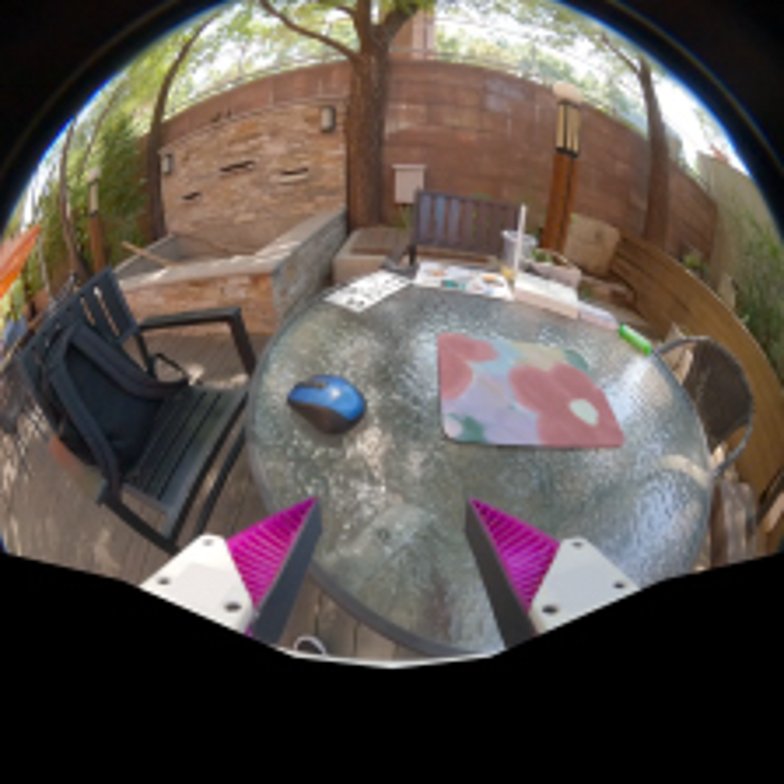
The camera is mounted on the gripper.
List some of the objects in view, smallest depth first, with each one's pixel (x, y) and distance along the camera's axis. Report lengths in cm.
blue computer mouse: [327, 404], 31.5 cm
floral mouse pad: [491, 390], 37.4 cm
green marker: [628, 334], 50.4 cm
white box: [561, 299], 55.5 cm
paper sheet: [365, 292], 56.2 cm

